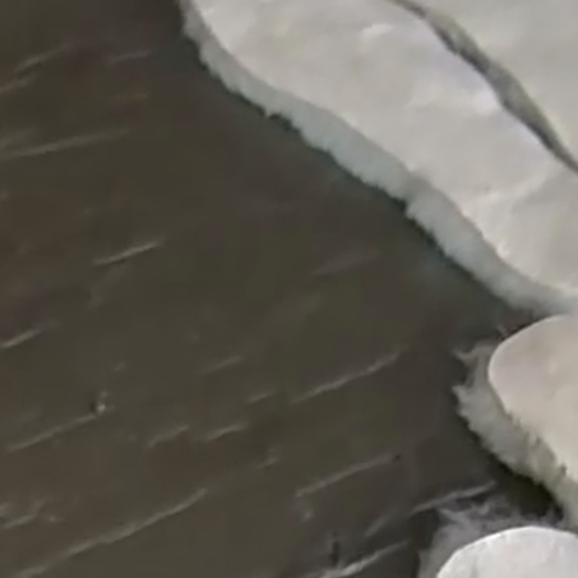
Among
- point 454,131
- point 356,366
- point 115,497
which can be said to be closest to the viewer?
point 115,497

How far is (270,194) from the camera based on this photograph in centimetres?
47.6

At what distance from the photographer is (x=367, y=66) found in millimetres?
509

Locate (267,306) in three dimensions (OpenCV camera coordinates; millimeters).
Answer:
(-8, 7, 434)

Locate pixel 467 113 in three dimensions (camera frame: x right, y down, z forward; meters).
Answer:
(0.078, -0.077, 0.499)

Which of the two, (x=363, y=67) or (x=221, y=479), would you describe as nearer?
(x=221, y=479)

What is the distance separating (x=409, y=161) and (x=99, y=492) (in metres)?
0.19

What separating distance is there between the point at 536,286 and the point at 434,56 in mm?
137

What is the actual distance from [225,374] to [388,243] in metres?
0.09

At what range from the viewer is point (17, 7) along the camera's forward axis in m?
0.54

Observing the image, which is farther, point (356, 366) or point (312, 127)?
point (312, 127)

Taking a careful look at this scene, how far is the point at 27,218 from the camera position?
46.1 centimetres

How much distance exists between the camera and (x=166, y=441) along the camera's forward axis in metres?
0.40

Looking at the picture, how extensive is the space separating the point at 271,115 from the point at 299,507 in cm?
19.2

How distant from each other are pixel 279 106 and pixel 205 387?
0.15 m

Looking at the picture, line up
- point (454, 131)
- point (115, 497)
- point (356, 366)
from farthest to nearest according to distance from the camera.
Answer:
point (454, 131) > point (356, 366) > point (115, 497)

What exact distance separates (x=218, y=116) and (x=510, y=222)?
141 mm

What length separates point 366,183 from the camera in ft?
1.58

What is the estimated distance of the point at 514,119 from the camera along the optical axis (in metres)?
0.50

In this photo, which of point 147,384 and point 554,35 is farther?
point 554,35

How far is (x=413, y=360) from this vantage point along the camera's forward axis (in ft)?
1.38

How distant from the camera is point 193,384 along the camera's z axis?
1.347 feet

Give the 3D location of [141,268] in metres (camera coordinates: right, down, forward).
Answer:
(-0.059, -0.008, 0.447)
